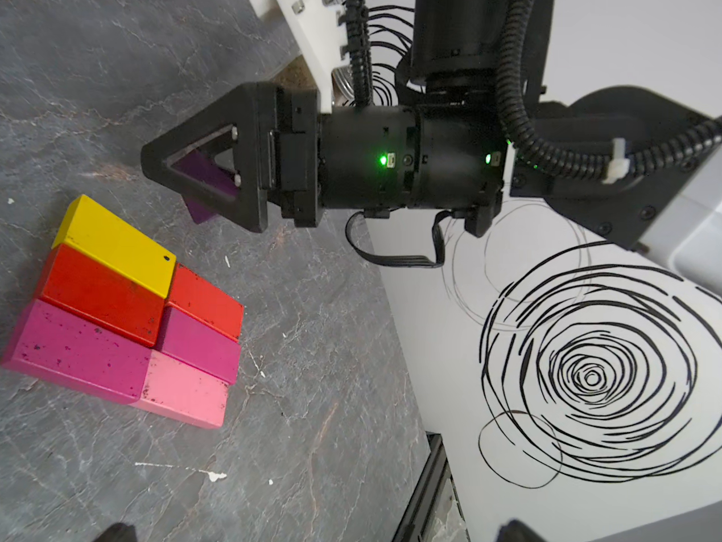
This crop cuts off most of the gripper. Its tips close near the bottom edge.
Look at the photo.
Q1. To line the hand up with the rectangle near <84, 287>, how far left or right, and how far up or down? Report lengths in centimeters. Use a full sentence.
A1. To aim the arm at the rectangle near <84, 287>, jog it 11.4 cm left and 1.6 cm up.

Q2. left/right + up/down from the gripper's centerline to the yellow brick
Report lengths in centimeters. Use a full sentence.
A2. Pointing the fingers straight at the yellow brick calls for a shift of 11.5 cm left and 3.7 cm up.

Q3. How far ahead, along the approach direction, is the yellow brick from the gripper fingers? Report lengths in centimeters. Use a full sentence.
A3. For the fingertips to be even with the yellow brick, the arm must advance 13.9 cm.

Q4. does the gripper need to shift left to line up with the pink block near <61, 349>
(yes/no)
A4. Yes

